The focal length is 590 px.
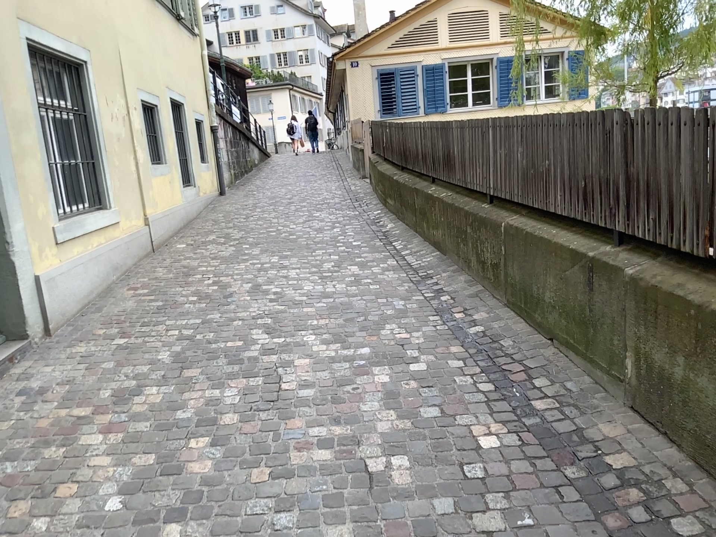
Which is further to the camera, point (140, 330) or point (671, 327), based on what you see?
point (140, 330)

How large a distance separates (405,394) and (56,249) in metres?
3.08

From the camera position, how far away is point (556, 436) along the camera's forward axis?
262 cm

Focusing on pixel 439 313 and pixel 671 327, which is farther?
pixel 439 313

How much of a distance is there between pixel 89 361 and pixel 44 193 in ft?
5.36

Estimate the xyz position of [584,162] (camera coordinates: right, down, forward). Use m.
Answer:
(1.22, -0.56, 3.13)

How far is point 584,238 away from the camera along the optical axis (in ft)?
10.4

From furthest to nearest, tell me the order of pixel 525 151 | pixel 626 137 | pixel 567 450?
pixel 525 151, pixel 626 137, pixel 567 450

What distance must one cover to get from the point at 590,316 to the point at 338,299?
7.03ft

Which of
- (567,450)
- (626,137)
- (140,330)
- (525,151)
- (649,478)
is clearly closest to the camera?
(649,478)

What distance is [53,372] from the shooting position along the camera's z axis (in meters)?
3.60

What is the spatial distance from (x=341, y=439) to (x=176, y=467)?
72 cm

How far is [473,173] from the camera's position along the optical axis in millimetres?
4988

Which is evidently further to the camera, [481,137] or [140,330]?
[481,137]

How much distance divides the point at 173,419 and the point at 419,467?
1263 millimetres

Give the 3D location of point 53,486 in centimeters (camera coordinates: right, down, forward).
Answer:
(-121, 88, 241)

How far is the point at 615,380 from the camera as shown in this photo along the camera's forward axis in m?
2.90

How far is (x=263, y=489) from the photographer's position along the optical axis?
7.75ft

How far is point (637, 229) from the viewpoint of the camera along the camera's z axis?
2.74m

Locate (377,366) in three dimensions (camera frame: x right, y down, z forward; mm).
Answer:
(149, 567, 3455)

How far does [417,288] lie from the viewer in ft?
16.0

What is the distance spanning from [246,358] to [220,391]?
0.45 meters

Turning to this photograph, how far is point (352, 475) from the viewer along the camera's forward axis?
243 cm
